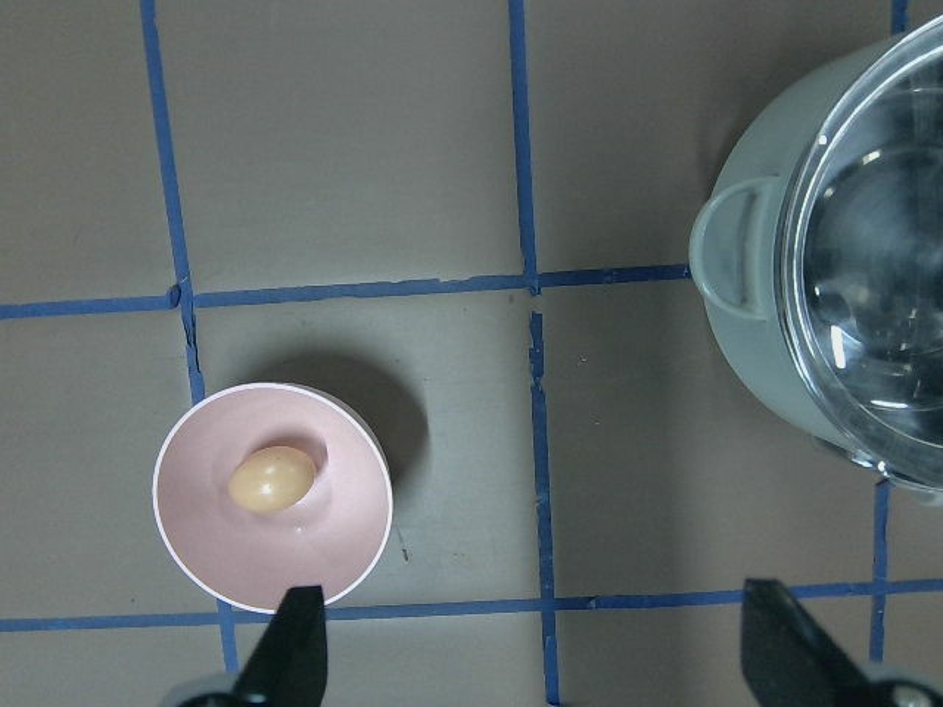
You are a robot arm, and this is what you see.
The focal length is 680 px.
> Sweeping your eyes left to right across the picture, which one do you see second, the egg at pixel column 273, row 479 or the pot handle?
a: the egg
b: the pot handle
b
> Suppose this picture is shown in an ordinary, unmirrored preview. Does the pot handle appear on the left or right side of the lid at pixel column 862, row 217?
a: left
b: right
a
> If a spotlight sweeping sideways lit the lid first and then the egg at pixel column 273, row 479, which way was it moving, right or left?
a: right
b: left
b
